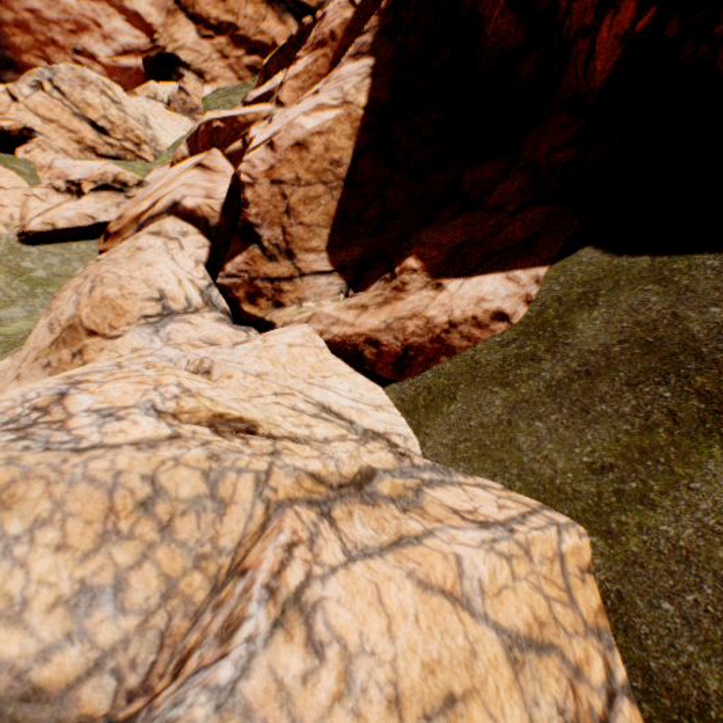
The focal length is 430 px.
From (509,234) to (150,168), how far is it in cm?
2066

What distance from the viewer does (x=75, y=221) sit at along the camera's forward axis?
632 inches

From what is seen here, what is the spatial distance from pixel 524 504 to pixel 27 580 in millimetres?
6350

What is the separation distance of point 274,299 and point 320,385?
423 cm

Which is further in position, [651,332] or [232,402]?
[651,332]

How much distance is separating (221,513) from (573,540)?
5.08m

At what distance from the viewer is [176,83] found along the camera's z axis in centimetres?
3234

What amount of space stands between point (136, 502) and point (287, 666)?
6.59 feet

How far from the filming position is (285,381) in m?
9.10

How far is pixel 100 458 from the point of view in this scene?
4317 millimetres

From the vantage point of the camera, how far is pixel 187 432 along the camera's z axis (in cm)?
501

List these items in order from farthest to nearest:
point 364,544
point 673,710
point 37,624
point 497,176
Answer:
point 497,176 → point 673,710 → point 364,544 → point 37,624

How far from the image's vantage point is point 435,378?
31.9 feet

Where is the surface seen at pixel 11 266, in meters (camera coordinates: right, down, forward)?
(-12.08, -3.31, 14.42)

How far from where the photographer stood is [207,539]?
167 inches

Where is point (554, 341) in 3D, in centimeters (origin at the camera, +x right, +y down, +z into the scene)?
(375, -40, 856)

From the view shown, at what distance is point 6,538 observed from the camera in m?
3.64

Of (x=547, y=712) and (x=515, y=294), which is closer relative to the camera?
(x=547, y=712)

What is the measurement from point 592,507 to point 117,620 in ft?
21.3

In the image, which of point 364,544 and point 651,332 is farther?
point 651,332

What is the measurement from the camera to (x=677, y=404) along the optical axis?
274 inches

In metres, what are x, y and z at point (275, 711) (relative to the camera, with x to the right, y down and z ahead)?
(-0.61, 2.44, 3.14)

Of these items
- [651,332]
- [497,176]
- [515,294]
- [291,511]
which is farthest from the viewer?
[497,176]
